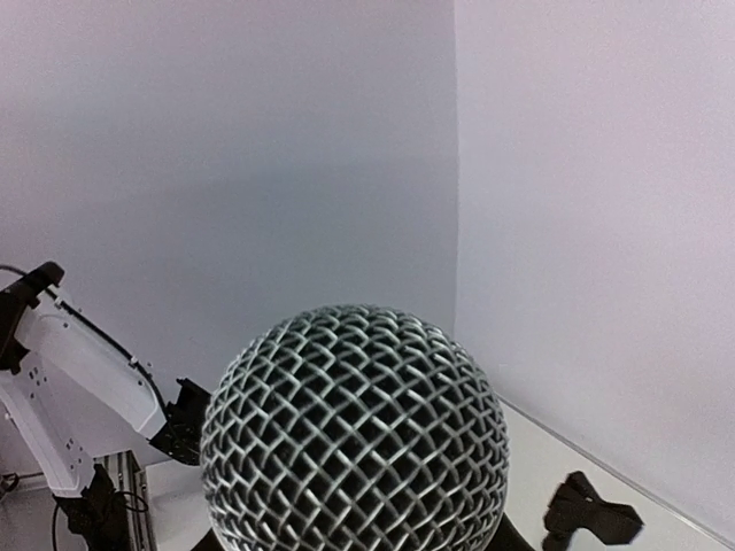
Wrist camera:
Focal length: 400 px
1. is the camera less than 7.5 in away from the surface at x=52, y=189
No.
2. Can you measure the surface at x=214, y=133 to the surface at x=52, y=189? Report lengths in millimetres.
Around 264 mm.
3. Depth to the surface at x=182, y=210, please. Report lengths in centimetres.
Around 55 cm.
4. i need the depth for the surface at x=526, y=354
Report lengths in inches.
Around 29 in.
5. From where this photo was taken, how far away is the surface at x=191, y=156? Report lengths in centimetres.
Around 54 cm.
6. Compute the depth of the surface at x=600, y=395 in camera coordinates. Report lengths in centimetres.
Around 58 cm.
